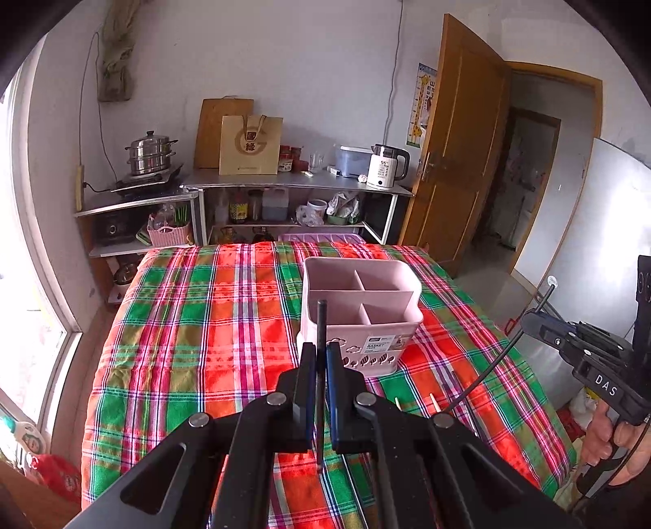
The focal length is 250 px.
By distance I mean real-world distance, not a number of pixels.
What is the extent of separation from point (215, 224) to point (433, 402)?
4.716 feet

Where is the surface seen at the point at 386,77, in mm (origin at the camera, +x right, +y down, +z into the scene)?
(424, -1380, 1193)

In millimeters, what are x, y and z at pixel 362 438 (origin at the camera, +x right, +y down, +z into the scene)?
(12, 48, 67)

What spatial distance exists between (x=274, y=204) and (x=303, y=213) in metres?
0.194

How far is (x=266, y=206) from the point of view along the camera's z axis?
4.690ft

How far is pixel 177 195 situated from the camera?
3.027 ft

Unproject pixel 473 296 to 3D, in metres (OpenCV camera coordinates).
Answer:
(1.307, 0.103, 1.880)

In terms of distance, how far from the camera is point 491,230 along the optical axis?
301.2 cm

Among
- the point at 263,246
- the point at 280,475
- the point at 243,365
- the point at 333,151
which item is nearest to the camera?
the point at 280,475

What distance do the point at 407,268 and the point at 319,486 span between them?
0.994ft

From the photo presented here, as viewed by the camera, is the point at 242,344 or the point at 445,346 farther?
the point at 445,346

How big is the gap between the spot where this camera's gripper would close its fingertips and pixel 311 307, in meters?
0.163

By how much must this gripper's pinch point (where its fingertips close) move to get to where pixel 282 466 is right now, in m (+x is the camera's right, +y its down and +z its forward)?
(-0.044, 0.169, 0.094)

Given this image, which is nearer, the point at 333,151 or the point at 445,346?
the point at 445,346

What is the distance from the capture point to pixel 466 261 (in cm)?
241.0

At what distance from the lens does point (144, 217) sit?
41.09 inches

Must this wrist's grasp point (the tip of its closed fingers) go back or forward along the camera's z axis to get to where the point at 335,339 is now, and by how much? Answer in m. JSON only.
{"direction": "forward", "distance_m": 0.157}

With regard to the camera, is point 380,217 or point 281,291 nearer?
point 281,291

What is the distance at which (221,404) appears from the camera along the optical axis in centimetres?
27.3

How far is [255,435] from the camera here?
0.061m

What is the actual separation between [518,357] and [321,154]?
139.9cm

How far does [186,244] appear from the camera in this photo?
1100 mm

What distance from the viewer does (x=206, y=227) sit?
1144 mm

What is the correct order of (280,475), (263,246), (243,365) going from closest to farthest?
(280,475) → (243,365) → (263,246)

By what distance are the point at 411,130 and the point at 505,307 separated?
1.707m

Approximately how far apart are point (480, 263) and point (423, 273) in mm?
2425

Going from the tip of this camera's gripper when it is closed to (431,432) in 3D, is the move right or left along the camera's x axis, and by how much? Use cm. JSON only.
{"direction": "right", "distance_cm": 3.4}
